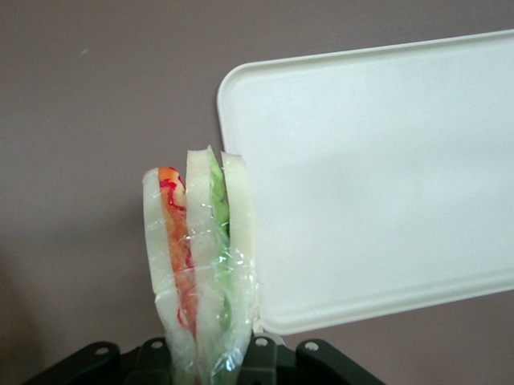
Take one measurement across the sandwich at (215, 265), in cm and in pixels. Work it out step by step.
Actual size ~ 4.2 cm
Opposite edges: (149, 271), (254, 263)
Apparent size = sqrt((254 - 149)**2 + (271 - 263)**2) = 105 px
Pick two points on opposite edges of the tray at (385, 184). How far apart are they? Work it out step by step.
Actual size ~ 27.3 cm
Opposite edges: (363, 49), (396, 312)
Apparent size = sqrt((396 - 363)**2 + (312 - 49)**2) = 265 px
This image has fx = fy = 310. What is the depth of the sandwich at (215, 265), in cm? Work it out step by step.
Distance from the camera = focal length * actual size / apparent size = 310 * 4.2 / 105 = 12.4 cm
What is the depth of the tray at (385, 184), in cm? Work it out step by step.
Distance from the camera = focal length * actual size / apparent size = 310 * 27.3 / 265 = 31.9 cm
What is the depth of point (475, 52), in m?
0.311
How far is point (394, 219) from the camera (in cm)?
32.1
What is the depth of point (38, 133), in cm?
28.4
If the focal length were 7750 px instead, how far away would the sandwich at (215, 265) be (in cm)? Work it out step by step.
Distance from the camera = focal length * actual size / apparent size = 7750 * 4.2 / 105 = 310.0 cm
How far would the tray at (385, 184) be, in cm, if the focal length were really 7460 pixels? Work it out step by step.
Distance from the camera = focal length * actual size / apparent size = 7460 * 27.3 / 265 = 768.5 cm
